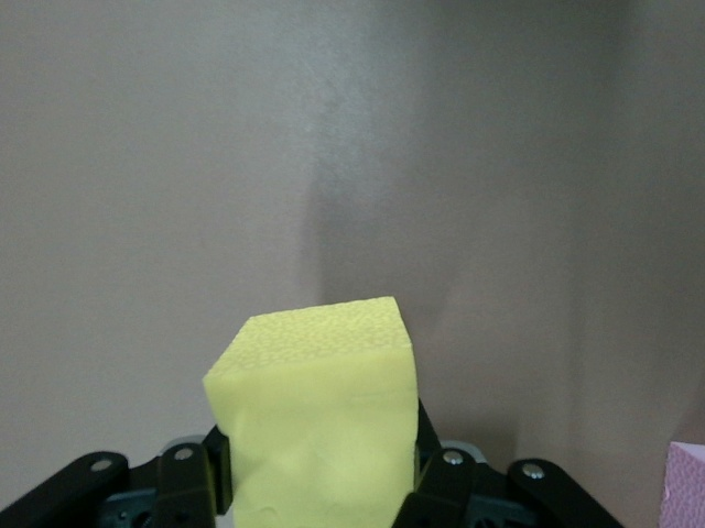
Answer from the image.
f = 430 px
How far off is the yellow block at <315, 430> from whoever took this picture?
Approximately 0.119 m.
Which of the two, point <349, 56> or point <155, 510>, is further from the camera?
Point <349, 56>.
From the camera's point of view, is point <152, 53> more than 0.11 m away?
Yes.
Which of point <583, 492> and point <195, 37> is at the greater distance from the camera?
Point <195, 37>.
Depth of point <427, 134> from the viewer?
Approximately 0.230 m.
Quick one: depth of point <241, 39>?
Approximately 0.233 m.
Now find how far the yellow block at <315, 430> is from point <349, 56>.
Approximately 0.196 m.
